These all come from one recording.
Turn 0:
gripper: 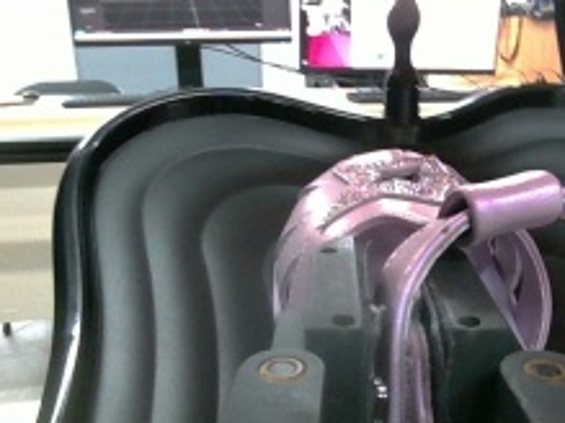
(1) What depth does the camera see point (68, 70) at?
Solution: 1844 mm
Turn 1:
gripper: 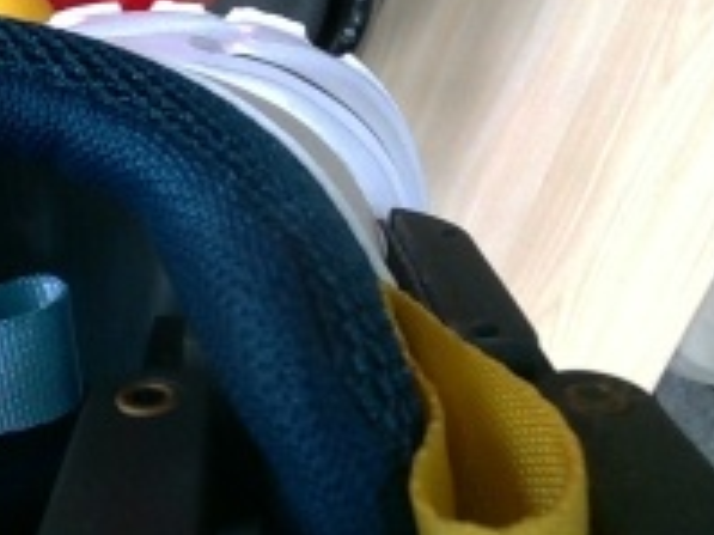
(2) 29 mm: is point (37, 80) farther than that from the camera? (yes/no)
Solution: Yes
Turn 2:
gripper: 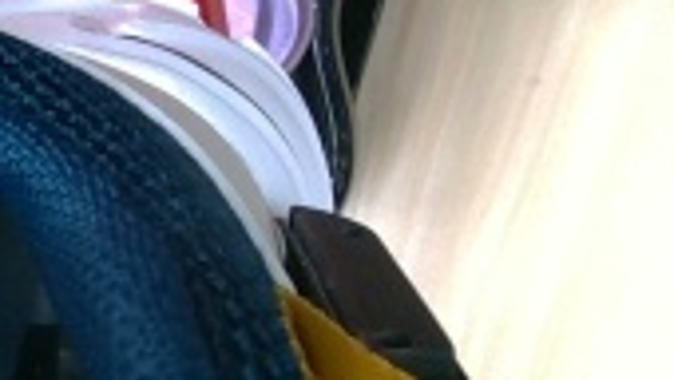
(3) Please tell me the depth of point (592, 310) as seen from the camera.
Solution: 497 mm
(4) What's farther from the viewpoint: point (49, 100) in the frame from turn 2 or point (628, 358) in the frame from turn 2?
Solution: Point (628, 358) in the frame from turn 2
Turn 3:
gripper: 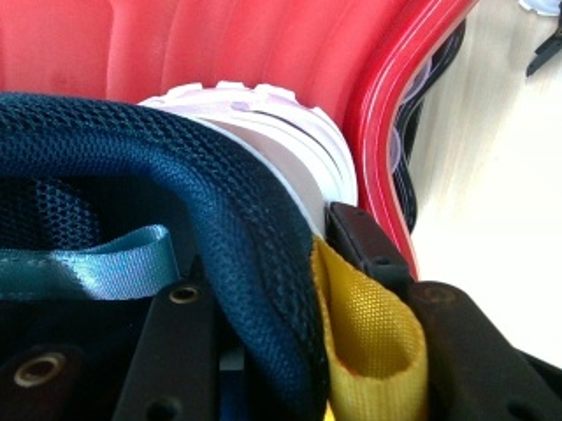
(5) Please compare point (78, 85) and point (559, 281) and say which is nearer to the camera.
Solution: Point (78, 85)
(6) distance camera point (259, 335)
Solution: 67 mm
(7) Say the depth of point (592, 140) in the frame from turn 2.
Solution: 486 mm
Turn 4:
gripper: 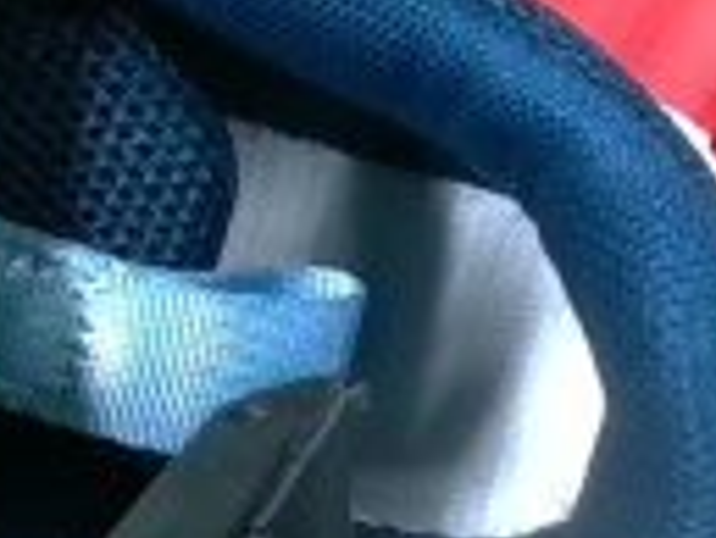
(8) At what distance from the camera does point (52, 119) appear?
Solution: 141 mm
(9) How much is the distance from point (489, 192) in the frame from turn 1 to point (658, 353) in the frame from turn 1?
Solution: 134 mm
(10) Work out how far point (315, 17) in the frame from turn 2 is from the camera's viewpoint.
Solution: 378 mm
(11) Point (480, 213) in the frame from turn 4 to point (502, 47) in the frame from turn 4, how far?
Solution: 37 mm
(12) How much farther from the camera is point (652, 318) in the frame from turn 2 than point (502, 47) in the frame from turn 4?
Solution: 381 mm
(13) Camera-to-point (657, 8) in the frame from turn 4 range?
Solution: 184 mm
